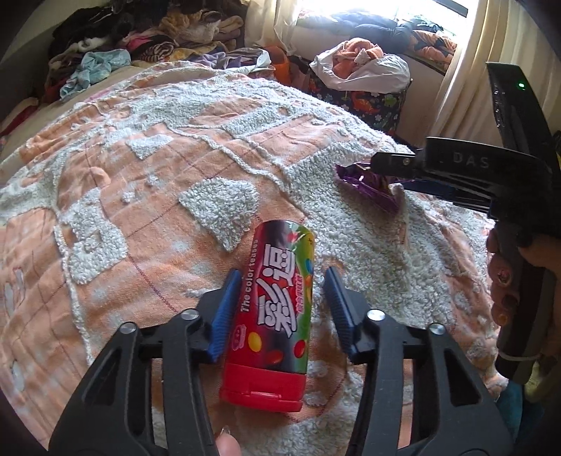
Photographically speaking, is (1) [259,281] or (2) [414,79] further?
(2) [414,79]

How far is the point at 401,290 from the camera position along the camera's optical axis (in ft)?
0.420

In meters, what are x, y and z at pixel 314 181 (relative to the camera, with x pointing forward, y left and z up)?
(0.168, -0.027, 0.033)

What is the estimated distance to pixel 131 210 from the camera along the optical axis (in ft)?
0.422

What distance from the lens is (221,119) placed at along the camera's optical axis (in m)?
0.222

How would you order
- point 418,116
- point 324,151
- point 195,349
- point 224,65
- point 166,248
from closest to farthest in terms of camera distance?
point 195,349
point 166,248
point 324,151
point 224,65
point 418,116

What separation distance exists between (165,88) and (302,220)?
0.367 metres

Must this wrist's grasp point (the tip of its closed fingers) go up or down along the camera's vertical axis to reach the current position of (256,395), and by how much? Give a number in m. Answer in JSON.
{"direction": "down", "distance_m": 0.026}

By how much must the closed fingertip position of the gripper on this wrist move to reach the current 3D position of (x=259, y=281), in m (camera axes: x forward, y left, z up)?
(-0.041, 0.009, 0.010)

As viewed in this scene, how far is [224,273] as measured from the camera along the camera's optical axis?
11.2 centimetres

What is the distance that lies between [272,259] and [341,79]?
967 millimetres

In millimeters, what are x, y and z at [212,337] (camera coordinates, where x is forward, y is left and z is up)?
(67, 24, -41)

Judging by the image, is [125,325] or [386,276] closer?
[125,325]

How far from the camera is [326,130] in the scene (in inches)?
8.06

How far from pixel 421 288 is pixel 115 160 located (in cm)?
29.0

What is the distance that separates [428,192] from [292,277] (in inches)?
6.47

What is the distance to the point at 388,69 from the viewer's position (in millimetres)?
677

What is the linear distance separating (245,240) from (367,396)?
103 millimetres

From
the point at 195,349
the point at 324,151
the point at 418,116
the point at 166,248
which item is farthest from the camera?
the point at 418,116

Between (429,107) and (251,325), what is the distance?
1.417m

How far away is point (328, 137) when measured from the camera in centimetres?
19.5

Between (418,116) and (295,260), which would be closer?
(295,260)

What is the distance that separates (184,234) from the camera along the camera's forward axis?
12.3cm

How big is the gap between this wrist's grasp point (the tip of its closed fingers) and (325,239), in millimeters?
40

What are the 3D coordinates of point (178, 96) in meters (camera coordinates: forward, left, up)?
(0.267, 0.157, 0.198)

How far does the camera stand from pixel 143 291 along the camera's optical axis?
95 mm

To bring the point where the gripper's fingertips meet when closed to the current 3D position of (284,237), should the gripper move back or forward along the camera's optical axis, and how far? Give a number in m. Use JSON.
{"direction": "back", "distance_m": 0.028}
